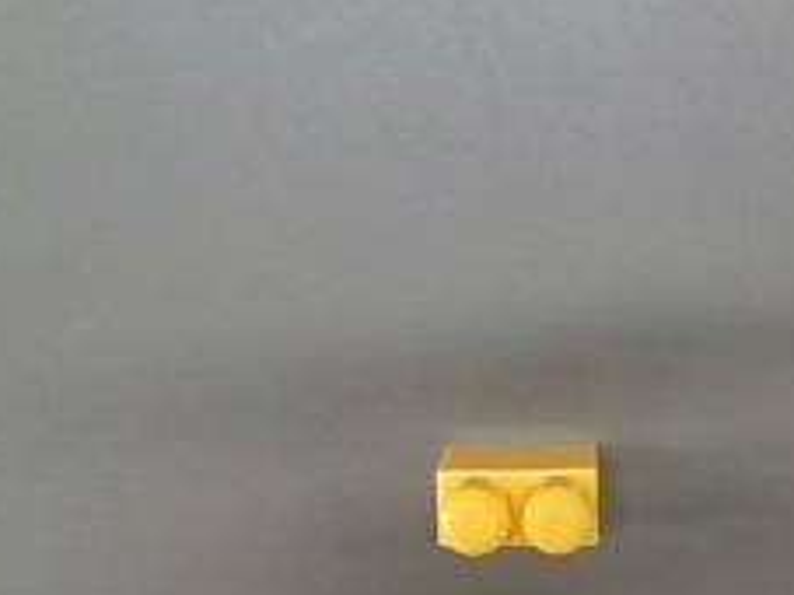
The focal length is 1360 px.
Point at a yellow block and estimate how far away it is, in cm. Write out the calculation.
Location: (519, 502)
Opposite edges: (438, 500), (596, 500)
Apparent size = 596 - 438 = 158 px
Physical size ≈ 5.9 cm
Depth = focal length * physical size / apparent size = 1360 * 5.9 / 158 = 50.8 cm
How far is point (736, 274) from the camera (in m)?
0.536
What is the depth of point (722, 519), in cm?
56.0
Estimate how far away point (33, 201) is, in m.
0.523
